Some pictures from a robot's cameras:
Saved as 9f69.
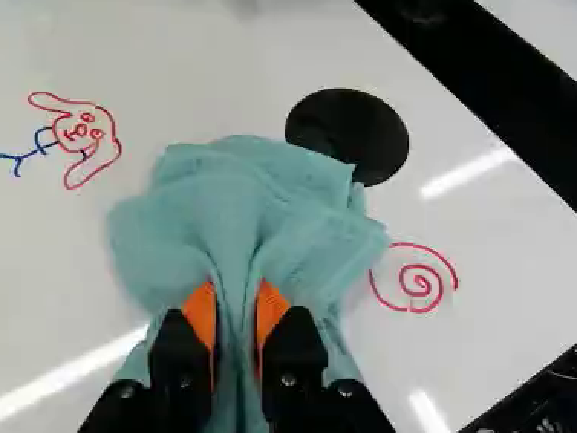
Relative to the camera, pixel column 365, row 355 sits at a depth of 8 in.
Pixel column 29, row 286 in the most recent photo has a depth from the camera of 8 in.
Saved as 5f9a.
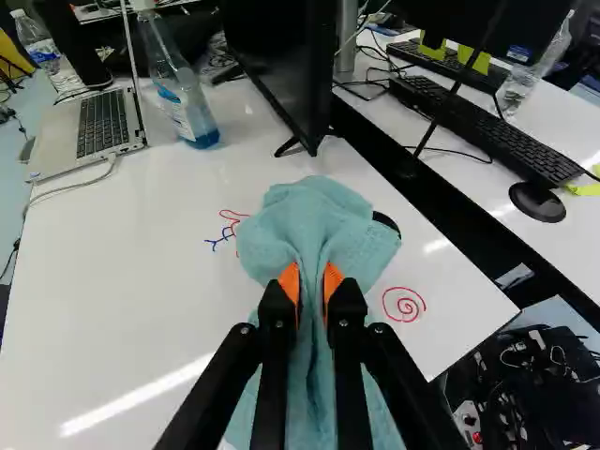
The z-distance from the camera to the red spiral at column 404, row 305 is 11 in.
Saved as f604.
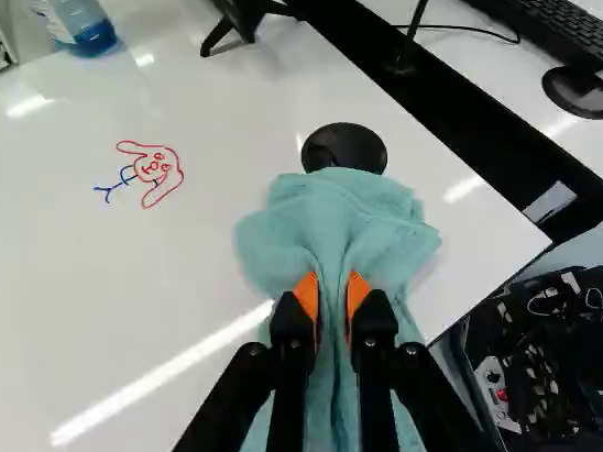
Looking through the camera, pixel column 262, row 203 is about 10 in away.
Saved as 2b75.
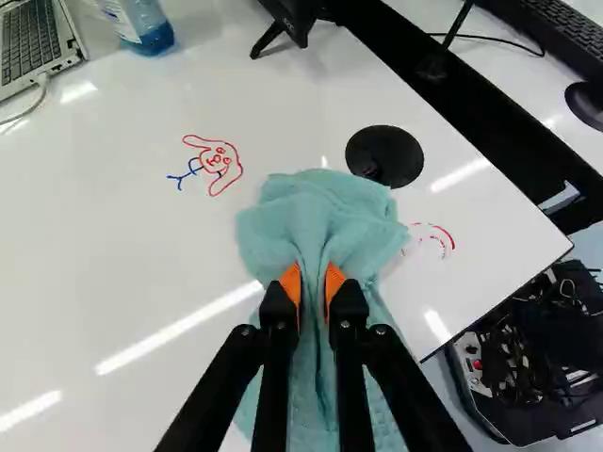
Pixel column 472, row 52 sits 12 in from the camera.
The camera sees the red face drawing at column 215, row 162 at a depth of 10 in.
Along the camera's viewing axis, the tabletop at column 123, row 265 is 9 in out.
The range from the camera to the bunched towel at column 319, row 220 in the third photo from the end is 8 in.
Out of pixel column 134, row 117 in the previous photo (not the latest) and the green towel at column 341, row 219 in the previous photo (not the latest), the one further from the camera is pixel column 134, row 117 in the previous photo (not the latest).
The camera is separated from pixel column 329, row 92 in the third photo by 13 in.
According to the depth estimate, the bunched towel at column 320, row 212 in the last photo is 8 in from the camera.
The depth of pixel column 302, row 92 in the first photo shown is 12 in.
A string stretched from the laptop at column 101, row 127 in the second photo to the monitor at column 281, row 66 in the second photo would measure 17 in.
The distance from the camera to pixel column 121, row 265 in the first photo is 7 in.
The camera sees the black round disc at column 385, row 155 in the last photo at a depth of 10 in.
